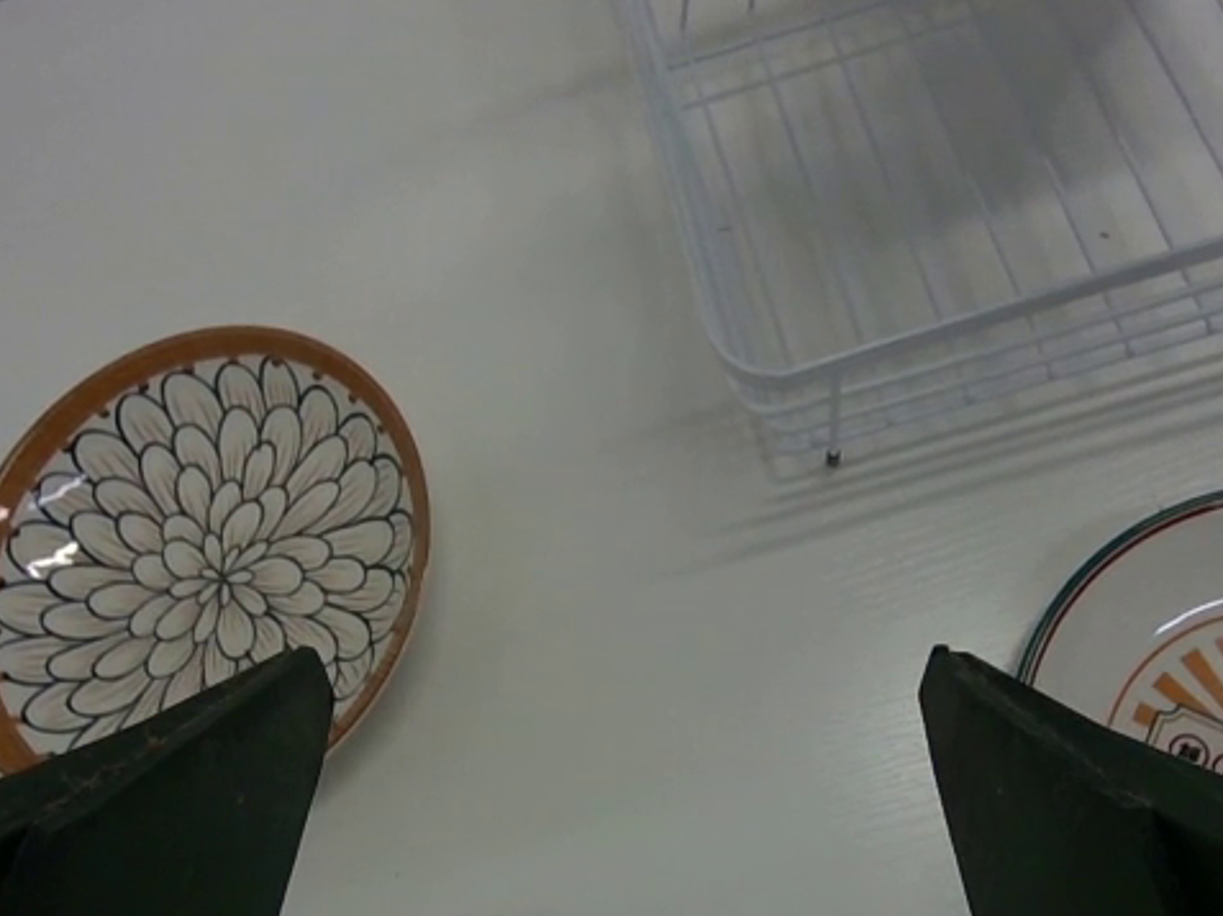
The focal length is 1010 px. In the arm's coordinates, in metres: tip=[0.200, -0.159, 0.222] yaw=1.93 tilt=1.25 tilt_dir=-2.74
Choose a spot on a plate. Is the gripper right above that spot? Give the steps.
Plate: pixel (208, 511)
Spot straight below the gripper: (730, 827)
Error right in the image ≈ -0.216 m
Error up in the image ≈ 0.133 m
Image right, in the arm's axes = (cos(yaw), sin(yaw)) = (cos(1.93), sin(1.93)) = (-0.352, 0.936)
Image up, in the arm's axes = (-sin(yaw), cos(yaw)) = (-0.936, -0.352)
Move = error right × image right + error up × image up = -0.216 × (-0.352, 0.936) + 0.133 × (-0.936, -0.352) = (-0.048, -0.249) m
Goal = tip + move = (0.200, -0.159) + (-0.048, -0.249) = (0.152, -0.408) m
Distance to move = √((-0.048)² + (-0.249)²) = 0.254 m
Lined up (within 0.02 m)? 0.254 ≥ 0.02, so no
